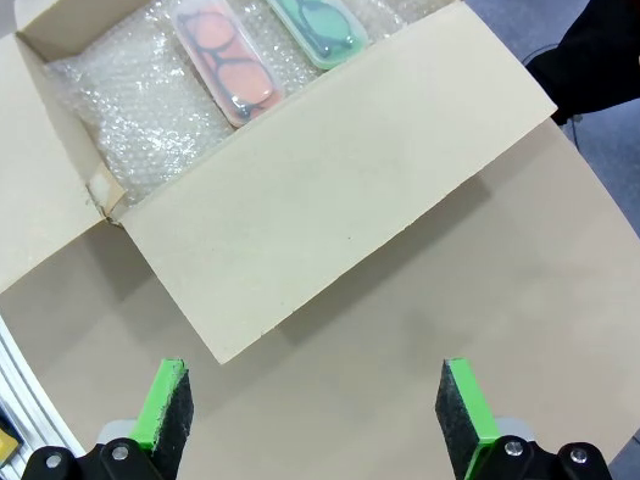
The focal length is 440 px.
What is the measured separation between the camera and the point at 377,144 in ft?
1.043

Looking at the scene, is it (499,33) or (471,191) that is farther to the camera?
(499,33)

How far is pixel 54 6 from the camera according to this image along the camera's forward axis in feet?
1.120

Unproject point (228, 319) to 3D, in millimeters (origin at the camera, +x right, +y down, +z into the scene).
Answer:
(-63, 54, 295)

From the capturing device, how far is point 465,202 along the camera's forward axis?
1.339ft

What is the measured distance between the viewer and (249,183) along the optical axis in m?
0.311

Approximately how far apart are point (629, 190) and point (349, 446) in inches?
59.00

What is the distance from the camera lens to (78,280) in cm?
39.1

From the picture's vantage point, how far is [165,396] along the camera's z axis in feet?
0.368

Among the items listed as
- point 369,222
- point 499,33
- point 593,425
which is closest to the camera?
point 369,222

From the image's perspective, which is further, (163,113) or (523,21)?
(523,21)

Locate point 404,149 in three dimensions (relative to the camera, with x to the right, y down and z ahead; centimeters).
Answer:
(6.2, -6.7, 31.8)

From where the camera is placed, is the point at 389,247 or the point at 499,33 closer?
the point at 389,247

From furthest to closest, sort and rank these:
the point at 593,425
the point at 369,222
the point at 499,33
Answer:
the point at 499,33 > the point at 593,425 > the point at 369,222

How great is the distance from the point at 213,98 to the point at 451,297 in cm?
29.8

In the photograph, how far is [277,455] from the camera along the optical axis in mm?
368

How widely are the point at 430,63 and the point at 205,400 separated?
0.350 m

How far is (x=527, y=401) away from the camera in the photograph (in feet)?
1.232

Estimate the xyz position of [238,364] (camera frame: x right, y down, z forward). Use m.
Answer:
(-0.073, 0.111, 0.380)

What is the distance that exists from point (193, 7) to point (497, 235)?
1.329 ft

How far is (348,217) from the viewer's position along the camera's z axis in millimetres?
308

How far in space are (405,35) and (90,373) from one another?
419 mm

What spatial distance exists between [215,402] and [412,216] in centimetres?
23.9
